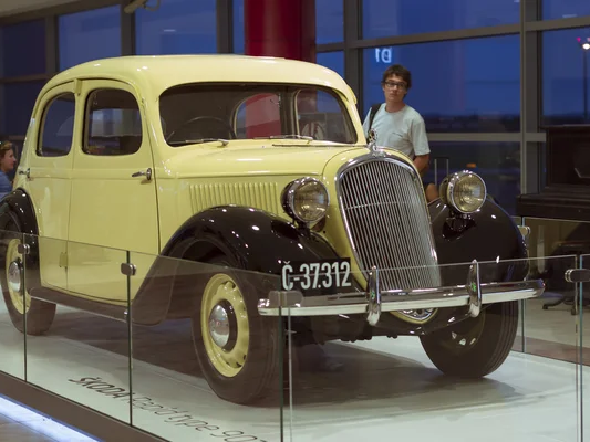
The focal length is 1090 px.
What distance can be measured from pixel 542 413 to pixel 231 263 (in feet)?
4.55

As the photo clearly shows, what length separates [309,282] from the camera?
379 centimetres

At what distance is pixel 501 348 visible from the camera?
14.7ft

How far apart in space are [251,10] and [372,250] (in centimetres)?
572

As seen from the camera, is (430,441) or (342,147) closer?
(430,441)

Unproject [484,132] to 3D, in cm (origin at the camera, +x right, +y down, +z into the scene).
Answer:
(187, -88, 1076)

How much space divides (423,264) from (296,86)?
5.33 feet

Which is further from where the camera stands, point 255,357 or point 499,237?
point 499,237

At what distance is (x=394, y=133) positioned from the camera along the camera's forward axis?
7.03 m

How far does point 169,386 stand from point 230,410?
1.42 ft

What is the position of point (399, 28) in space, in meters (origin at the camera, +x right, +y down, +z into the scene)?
(1.13, -2.09, 11.80)

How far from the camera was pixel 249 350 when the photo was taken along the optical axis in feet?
12.7

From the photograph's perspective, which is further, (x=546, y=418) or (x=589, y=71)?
(x=589, y=71)

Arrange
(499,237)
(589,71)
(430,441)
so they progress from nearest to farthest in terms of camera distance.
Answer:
1. (430,441)
2. (499,237)
3. (589,71)

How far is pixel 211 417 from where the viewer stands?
3.91m

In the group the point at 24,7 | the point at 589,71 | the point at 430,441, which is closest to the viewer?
the point at 430,441

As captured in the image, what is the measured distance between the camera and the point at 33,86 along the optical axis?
19.4m

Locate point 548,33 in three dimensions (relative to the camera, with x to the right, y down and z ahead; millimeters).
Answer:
(2332, -1726, 10047)

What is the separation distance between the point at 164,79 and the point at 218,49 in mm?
8710

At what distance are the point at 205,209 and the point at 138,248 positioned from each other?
29.0 inches

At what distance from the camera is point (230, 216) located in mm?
4643

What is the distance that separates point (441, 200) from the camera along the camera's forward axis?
17.6 feet

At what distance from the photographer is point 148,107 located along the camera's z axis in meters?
5.59
